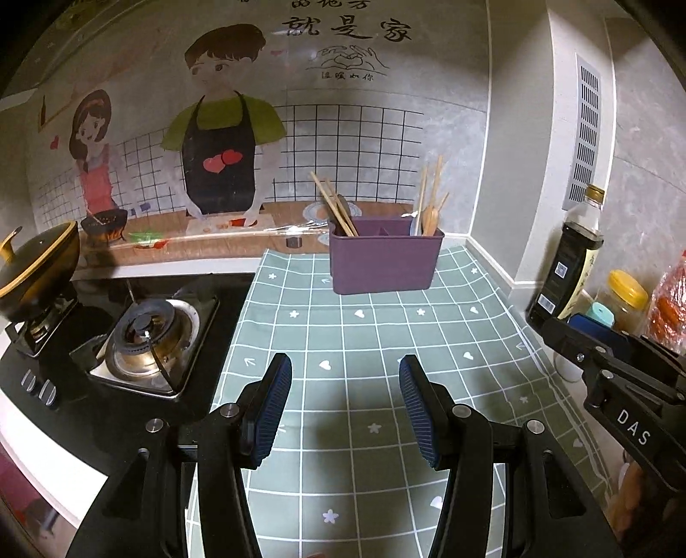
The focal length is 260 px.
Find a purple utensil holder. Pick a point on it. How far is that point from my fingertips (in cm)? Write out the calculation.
Where the fingertips would meet: at (343, 358), depth ≈ 13.1 cm
Purple utensil holder: at (382, 260), depth ≈ 41.7 cm
Forward = object depth - fingertip depth = 41.7 - 13.1 = 28.6 cm
Right of the fingertips ≈ 6.1 cm
Down from the fingertips ≈ -8.1 cm
Straight-line distance = √(forward² + right² + down²) = √(28.6² + 6.1² + (-8.1)²) = 30.3 cm
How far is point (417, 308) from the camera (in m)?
0.417
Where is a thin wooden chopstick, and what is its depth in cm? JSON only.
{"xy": [334, 210], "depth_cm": 42.7}
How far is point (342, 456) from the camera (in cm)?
22.3
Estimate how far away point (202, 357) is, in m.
0.313
